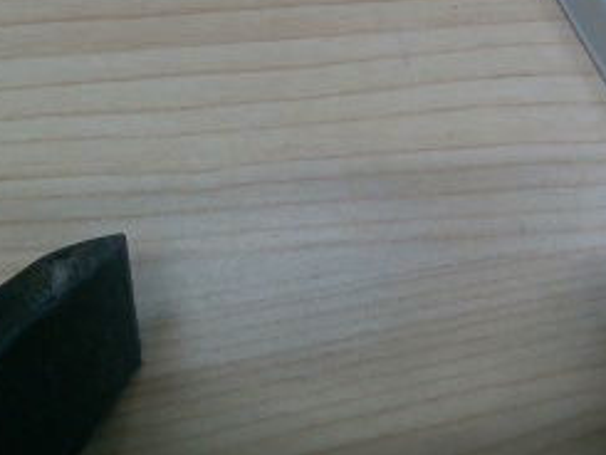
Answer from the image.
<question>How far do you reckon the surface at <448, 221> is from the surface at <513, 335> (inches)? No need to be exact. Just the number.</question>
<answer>1</answer>
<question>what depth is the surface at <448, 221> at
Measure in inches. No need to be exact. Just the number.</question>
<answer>4</answer>
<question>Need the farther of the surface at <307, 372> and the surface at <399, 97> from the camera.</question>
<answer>surface at <399, 97></answer>
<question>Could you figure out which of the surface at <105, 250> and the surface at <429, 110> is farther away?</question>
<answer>surface at <429, 110></answer>
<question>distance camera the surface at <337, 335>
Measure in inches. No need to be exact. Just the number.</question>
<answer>4</answer>
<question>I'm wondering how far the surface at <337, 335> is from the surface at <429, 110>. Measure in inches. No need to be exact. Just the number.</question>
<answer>2</answer>
